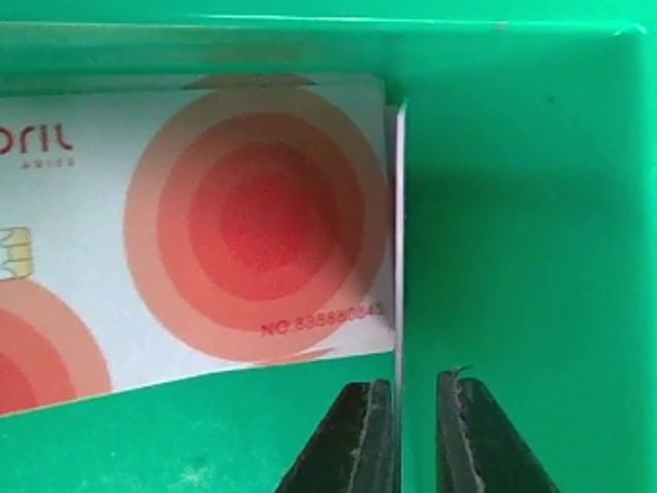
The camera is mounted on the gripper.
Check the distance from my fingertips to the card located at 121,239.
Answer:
0.069 meters
